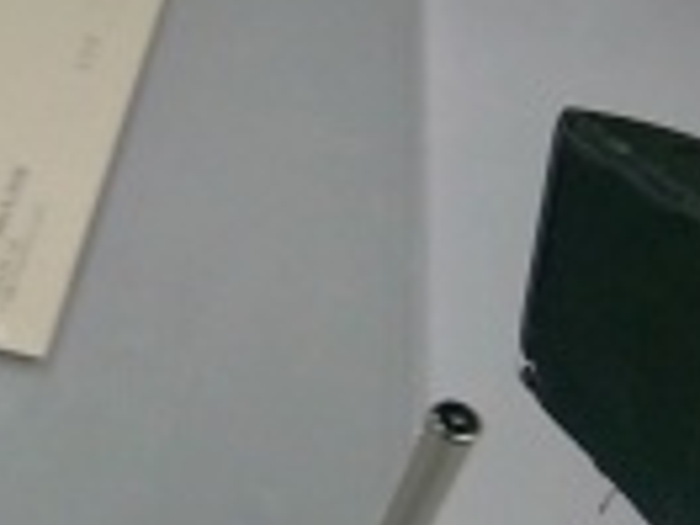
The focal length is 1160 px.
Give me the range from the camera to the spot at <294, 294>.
24.6cm.
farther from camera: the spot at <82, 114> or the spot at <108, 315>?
The spot at <82, 114>.
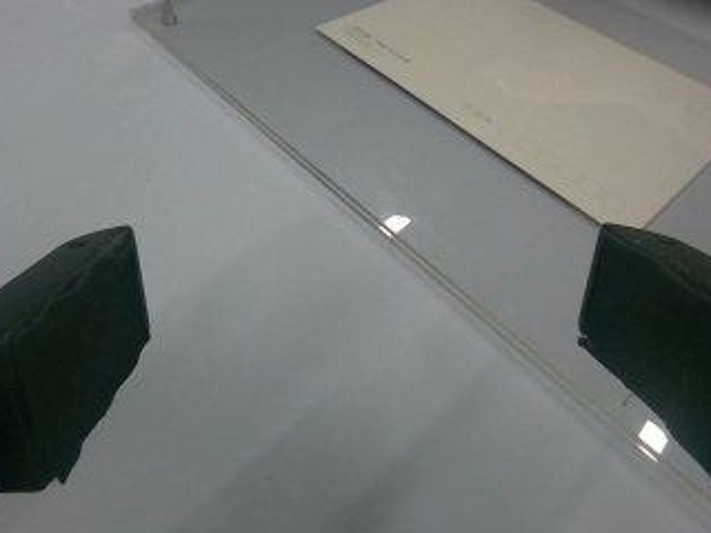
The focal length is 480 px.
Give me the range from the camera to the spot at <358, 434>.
13.2cm.
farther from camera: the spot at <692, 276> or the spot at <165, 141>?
The spot at <165, 141>.
